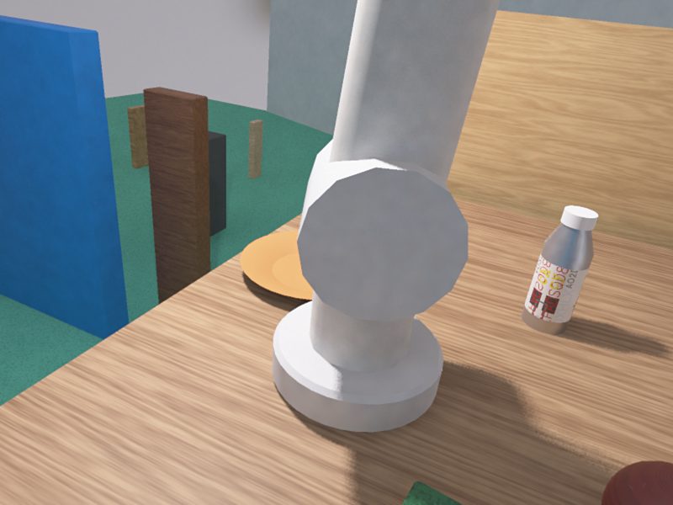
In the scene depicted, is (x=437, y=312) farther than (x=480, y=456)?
Yes

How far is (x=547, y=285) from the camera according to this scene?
0.495 metres

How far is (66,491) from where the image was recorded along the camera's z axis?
30.4 centimetres

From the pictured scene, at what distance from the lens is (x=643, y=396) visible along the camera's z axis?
438mm

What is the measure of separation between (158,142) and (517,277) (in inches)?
51.50

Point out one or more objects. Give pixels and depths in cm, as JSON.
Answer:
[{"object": "bottle", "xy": [560, 272], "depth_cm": 48.2}]

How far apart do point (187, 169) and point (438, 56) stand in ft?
4.637

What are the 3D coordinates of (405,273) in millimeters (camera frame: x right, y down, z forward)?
(45, 13, 318)

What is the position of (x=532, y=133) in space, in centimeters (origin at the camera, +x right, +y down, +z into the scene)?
(32.2, -19.6, 81.5)

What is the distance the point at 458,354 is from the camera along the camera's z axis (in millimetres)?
466

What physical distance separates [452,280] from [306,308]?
0.542 feet

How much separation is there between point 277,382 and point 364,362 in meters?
0.075

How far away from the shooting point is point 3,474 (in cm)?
31.0

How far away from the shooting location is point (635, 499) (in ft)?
0.904

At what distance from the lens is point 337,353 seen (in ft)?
1.231

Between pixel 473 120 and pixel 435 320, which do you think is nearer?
pixel 435 320

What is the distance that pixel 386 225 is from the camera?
0.304 meters

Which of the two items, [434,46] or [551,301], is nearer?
[434,46]
